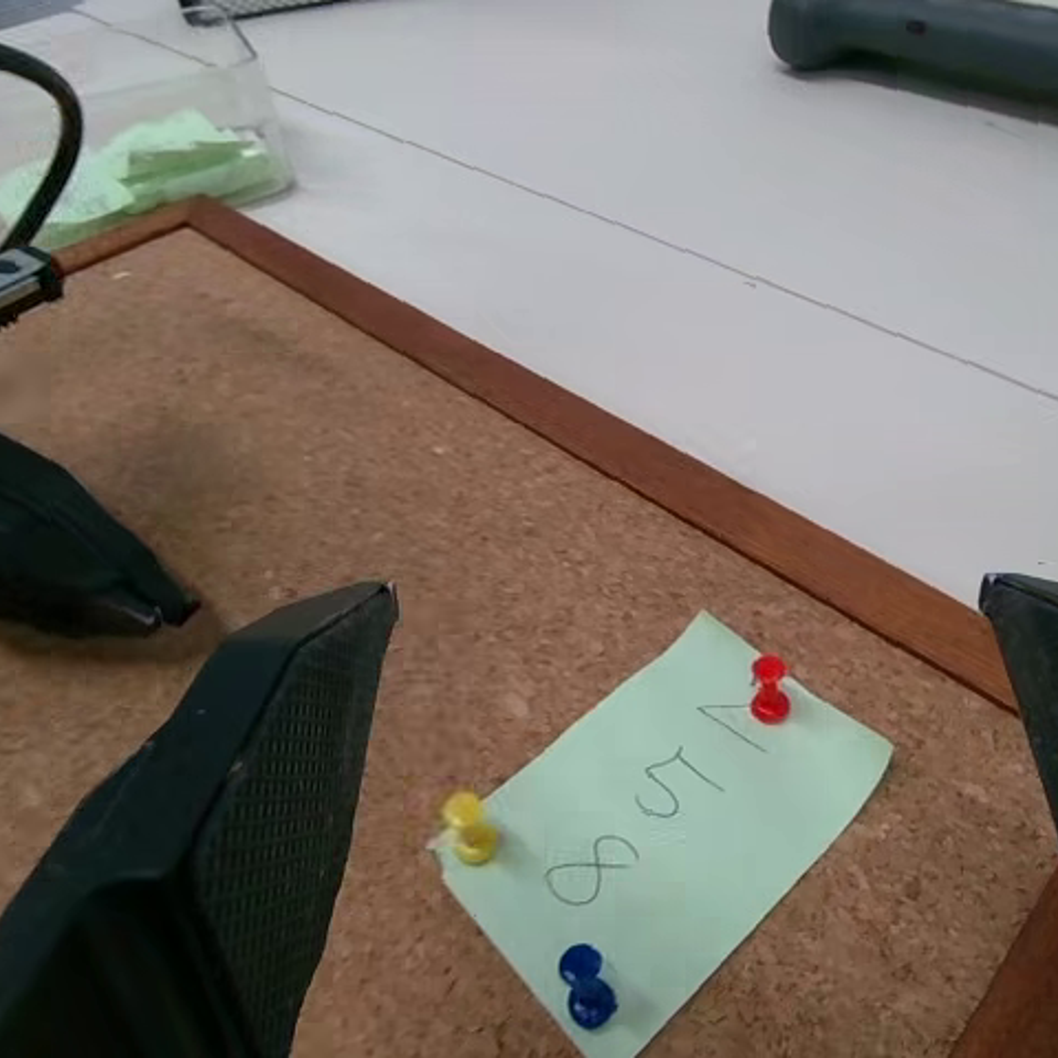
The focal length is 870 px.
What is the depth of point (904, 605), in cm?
18.6
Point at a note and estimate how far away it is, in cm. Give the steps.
Position in the image: (668, 818)
Endpoints: (514, 966), (825, 702)
Apparent span = √((825 − 514)² + (966 − 702)²) = 408 px
Physical span ≈ 7.5 cm
Distance = focal length × physical span ÷ apparent span = 870 × 7.5 ÷ 408 = 16.0 cm
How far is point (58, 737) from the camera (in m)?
0.176
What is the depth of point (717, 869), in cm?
15.0
